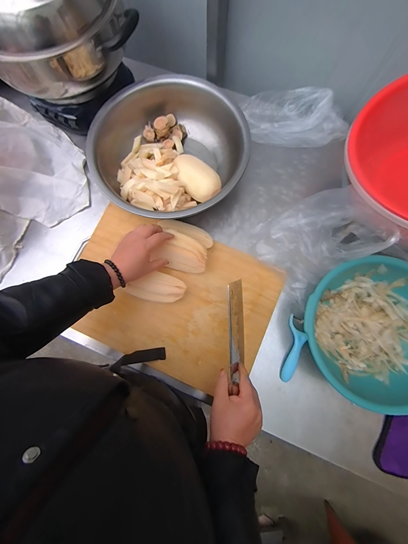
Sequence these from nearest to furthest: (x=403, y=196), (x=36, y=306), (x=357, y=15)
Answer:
(x=36, y=306), (x=403, y=196), (x=357, y=15)

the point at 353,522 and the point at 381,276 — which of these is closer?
the point at 381,276

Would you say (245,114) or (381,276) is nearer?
(381,276)

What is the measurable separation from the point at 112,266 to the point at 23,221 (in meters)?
0.367

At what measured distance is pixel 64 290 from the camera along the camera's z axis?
1.288 feet

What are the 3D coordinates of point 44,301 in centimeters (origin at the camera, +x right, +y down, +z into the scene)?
(-25.1, 4.6, 37.3)

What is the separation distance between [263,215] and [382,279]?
0.300 meters

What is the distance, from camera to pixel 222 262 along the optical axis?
565mm

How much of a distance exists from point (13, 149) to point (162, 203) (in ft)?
1.417

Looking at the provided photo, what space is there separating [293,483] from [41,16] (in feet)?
5.888

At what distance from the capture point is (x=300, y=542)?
117.0cm

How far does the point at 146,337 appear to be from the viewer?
53.7 centimetres

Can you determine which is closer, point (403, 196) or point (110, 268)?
point (110, 268)

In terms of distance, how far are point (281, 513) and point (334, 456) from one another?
0.939 metres

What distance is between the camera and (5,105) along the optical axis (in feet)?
2.290

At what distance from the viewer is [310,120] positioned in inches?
24.38

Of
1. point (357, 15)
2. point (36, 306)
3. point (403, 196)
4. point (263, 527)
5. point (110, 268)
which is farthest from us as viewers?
point (263, 527)

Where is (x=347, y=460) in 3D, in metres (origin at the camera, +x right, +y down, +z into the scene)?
(0.302, 0.397, 0.500)

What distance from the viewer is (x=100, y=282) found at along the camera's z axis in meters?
0.416

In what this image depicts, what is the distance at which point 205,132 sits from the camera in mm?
650

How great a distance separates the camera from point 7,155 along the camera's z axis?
59.1 centimetres

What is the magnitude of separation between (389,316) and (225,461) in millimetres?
440

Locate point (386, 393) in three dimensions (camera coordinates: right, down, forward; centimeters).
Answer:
(35.2, 23.4, 45.8)
